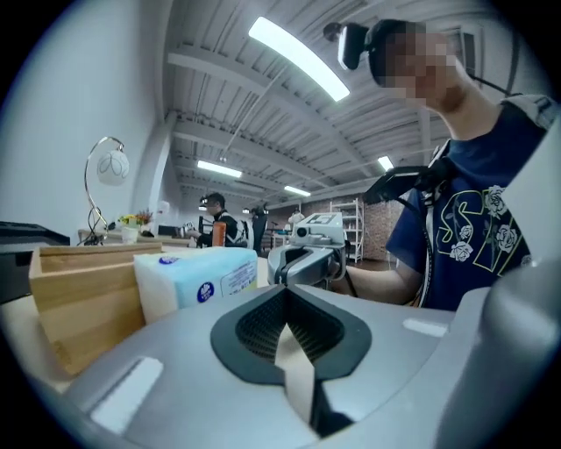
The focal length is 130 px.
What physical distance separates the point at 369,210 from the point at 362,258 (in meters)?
1.419

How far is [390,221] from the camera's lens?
2988mm

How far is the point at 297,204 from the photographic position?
16.266ft

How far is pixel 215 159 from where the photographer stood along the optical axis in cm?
297.4

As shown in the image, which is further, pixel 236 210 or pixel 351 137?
pixel 236 210

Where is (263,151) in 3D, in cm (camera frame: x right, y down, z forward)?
(-37.1, -152.3, 258.7)

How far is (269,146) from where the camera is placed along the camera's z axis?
2597mm

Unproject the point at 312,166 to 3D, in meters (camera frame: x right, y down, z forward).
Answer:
(0.821, -1.485, 3.241)

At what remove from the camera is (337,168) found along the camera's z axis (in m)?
3.156

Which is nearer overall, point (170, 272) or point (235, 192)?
point (170, 272)

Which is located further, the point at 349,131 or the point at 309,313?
the point at 349,131

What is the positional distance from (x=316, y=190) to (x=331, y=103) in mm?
3060

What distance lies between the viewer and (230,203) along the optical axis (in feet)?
17.399

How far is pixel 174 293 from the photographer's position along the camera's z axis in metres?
0.093

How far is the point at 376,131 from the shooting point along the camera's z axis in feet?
5.715

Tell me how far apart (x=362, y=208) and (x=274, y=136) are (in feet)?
10.142

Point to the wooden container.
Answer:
(82, 298)

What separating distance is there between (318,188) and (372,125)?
2745mm
